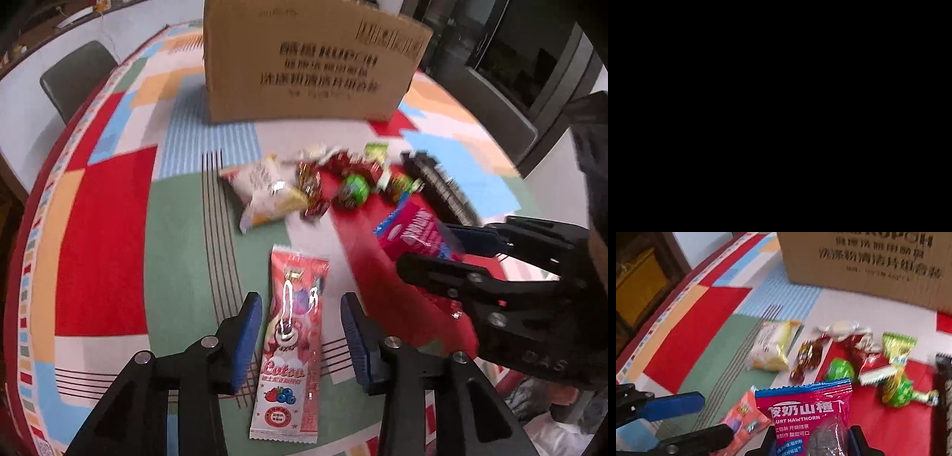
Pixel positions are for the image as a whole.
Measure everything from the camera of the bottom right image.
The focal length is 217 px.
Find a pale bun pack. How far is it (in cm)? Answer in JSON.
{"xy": [773, 346], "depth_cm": 19.2}
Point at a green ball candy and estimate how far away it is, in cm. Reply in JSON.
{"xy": [841, 368], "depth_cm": 17.3}
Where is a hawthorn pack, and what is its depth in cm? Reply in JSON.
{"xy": [811, 441], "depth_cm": 10.7}
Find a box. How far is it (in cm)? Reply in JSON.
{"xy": [885, 247], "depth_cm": 18.0}
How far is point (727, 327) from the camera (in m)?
0.259
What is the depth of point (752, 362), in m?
0.204
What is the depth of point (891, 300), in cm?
23.9
